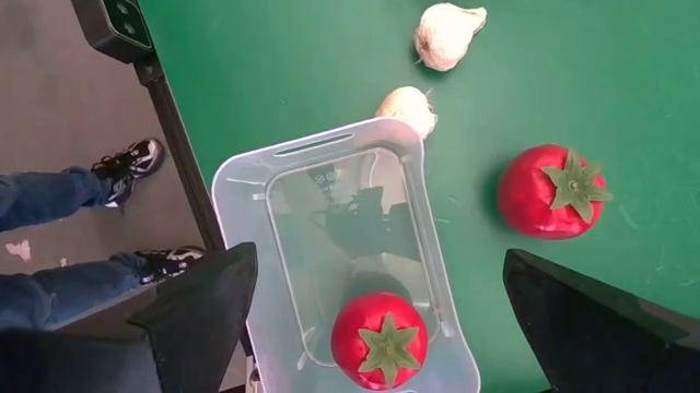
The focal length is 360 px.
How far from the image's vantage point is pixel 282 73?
0.31 m

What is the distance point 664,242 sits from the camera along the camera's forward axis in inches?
11.20

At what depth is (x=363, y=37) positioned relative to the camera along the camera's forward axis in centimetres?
30.2

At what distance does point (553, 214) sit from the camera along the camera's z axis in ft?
0.76

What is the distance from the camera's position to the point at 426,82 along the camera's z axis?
298 mm

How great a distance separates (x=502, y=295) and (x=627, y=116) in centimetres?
17.7

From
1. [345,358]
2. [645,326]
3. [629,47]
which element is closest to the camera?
[645,326]

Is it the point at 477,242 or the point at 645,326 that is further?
the point at 477,242

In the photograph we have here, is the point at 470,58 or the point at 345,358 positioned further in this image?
the point at 470,58

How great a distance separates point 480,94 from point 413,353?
0.21m

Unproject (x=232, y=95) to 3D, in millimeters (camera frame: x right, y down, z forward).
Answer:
(-105, -92, 314)

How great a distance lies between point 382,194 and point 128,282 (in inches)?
43.55

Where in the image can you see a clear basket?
[317,207]

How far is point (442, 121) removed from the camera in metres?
0.30

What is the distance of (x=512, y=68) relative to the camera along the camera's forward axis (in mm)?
291

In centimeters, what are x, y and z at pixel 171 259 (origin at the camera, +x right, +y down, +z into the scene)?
(-59.8, 20.0, 117.4)

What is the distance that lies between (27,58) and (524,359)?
1743 millimetres

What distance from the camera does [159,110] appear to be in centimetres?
32.6
